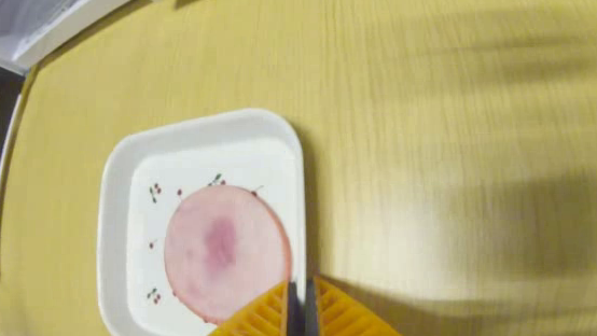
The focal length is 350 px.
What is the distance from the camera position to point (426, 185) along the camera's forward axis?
0.14m

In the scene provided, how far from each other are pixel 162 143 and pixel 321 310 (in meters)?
0.15

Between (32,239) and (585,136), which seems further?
(32,239)

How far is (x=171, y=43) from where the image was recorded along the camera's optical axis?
24.1 centimetres

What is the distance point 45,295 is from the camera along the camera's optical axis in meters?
0.26

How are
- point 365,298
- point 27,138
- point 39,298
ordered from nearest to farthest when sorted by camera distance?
point 365,298
point 39,298
point 27,138

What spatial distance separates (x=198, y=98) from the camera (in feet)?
0.70

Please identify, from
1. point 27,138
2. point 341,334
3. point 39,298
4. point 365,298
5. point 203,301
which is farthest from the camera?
point 27,138

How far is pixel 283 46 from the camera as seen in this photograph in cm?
19.3

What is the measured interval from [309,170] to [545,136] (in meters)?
0.11

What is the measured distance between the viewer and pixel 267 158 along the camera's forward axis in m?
0.18

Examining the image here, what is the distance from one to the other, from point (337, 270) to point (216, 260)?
62mm

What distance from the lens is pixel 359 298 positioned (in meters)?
0.14

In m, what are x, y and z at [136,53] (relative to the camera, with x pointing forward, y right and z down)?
(0.261, -0.141, -0.112)

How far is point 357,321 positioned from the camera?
0.11m

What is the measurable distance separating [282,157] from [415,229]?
0.08 meters

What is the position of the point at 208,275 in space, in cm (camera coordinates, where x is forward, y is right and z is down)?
(16.9, -4.7, 6.4)

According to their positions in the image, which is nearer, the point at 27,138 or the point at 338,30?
the point at 338,30

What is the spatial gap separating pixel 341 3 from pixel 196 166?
140 mm

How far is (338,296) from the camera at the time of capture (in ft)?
0.42

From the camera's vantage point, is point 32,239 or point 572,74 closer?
point 572,74

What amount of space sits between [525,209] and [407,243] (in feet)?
0.18

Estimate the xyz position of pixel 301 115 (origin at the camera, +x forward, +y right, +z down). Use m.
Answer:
(0.177, 0.001, -0.031)
